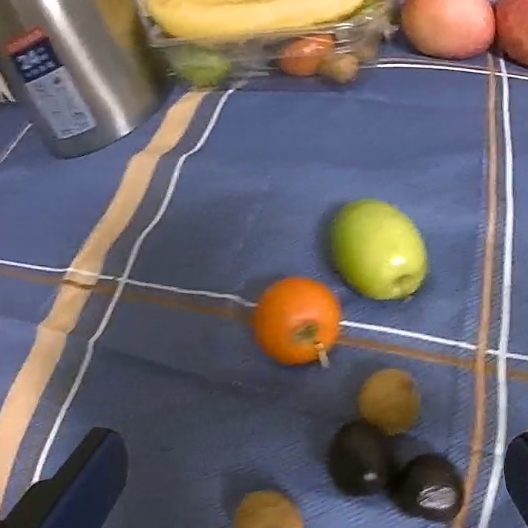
- If you listed the objects in the order a Hebrew reader scans a line, which comes last, the dark fruit at x=359, y=454 or the kiwi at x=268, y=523?
- The kiwi.
- Suppose someone mistakenly exchanged the positions of the dark fruit at x=359, y=454 and the kiwi. Would the kiwi end up on the left or right of the dark fruit at x=359, y=454 from this camera's view?
- Right.
